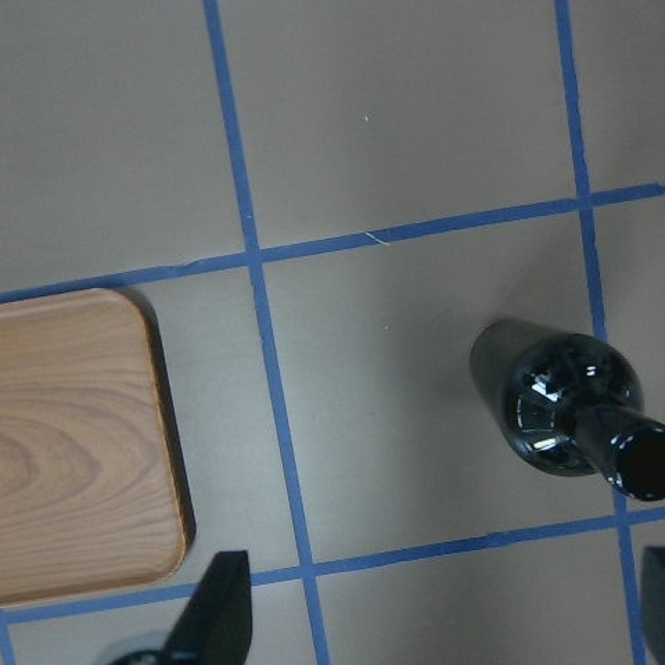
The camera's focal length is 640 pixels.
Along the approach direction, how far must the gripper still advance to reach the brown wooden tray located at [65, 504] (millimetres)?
Close to 311 millimetres.

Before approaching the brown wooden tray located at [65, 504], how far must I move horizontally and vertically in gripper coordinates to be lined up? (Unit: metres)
Move the gripper 0.260 metres left and 0.107 metres down.

